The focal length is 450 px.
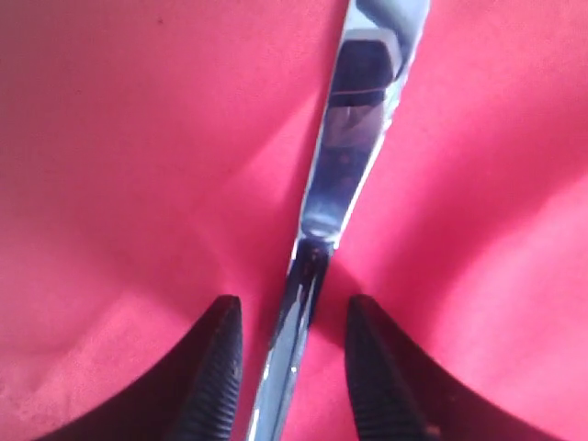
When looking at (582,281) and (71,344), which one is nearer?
(582,281)

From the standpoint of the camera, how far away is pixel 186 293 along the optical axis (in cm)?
12.6

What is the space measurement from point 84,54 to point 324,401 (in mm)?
111

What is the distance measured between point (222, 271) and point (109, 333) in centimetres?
4.0

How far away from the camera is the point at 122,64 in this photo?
109mm

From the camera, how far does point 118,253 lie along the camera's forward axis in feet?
0.406

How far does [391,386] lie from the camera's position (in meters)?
0.077

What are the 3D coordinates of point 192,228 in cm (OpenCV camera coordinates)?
(-2.6, 0.7, 12.0)

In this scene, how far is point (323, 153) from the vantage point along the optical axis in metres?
0.109

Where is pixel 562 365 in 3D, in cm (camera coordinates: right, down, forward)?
(7.0, 4.2, 11.7)

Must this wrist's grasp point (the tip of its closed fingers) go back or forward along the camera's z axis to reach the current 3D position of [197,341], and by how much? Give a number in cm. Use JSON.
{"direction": "back", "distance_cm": 3.0}

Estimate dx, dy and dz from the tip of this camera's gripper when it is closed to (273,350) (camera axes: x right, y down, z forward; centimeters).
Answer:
(-0.7, 0.7, 0.6)

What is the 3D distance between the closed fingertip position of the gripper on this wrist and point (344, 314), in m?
0.013

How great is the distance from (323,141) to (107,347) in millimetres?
88

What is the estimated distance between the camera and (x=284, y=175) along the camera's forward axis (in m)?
0.113

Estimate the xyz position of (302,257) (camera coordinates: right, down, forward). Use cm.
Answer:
(0.3, 1.4, 11.7)

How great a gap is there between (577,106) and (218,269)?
94mm

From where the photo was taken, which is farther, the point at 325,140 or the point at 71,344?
the point at 71,344

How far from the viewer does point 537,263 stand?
4.31 inches

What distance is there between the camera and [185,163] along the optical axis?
115mm

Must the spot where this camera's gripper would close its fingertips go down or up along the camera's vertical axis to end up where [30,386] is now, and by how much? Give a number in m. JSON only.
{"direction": "down", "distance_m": 0.023}

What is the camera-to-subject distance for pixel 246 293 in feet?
0.406

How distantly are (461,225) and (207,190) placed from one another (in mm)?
63

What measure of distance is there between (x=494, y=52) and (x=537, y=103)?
15 millimetres

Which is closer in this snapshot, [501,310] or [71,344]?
[501,310]
